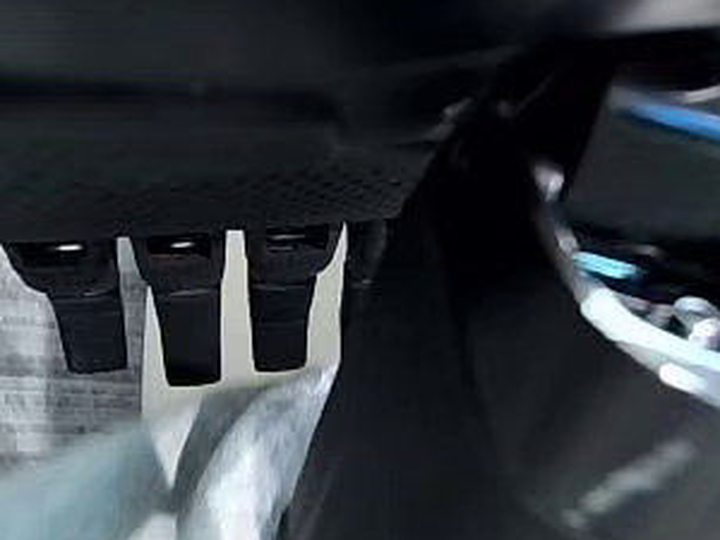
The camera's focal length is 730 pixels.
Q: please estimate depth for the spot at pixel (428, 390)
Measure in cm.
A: 6.2cm
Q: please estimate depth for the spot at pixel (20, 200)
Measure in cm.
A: 8.3cm
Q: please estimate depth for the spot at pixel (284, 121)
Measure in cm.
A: 7.0cm
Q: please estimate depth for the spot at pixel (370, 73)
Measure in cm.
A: 6.3cm
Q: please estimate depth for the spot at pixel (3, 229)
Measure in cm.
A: 9.3cm
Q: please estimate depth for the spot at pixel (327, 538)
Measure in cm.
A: 7.6cm
